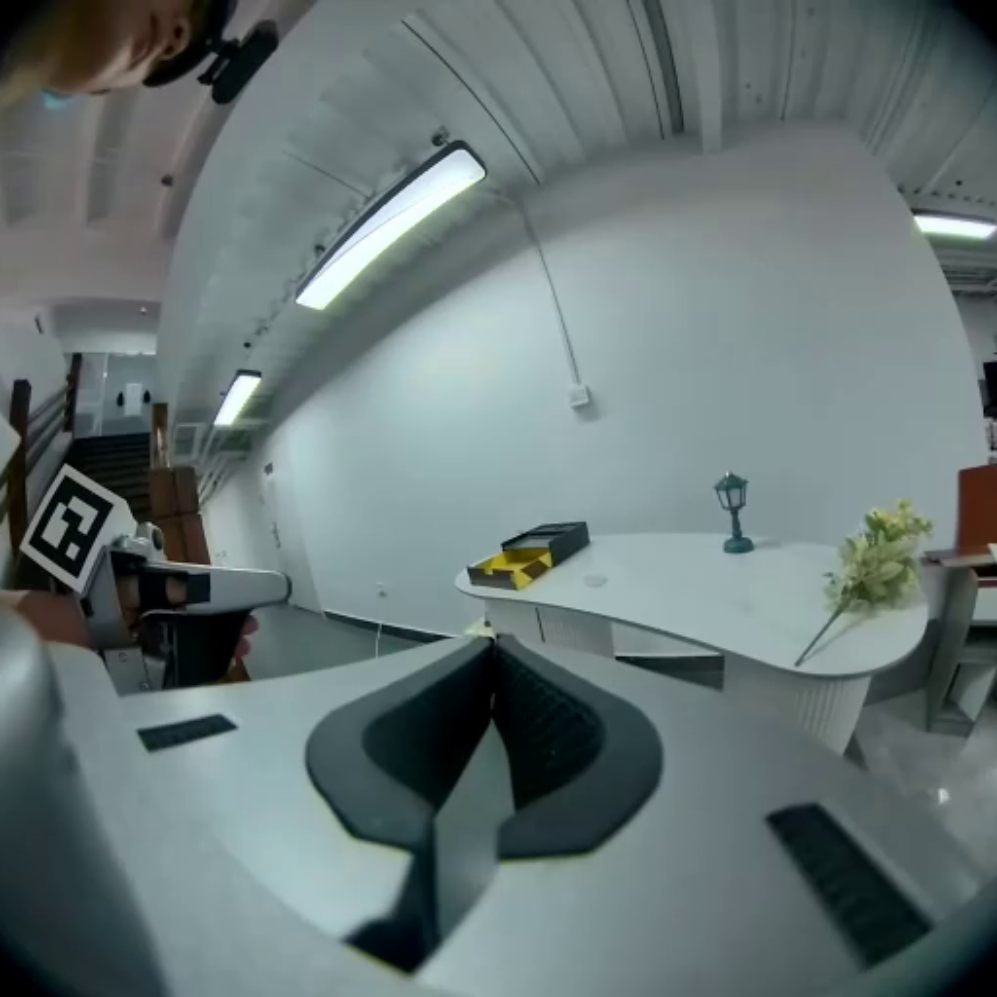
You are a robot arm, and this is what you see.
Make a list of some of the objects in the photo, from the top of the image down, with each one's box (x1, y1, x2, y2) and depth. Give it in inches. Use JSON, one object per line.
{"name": "ceiling light", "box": [214, 370, 261, 426], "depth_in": 74.6}
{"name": "dark green lantern", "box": [715, 473, 754, 553], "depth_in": 22.9}
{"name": "yellow and black box", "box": [467, 522, 590, 590], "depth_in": 37.9}
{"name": "cardboard box", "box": [467, 549, 553, 590], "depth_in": 37.6}

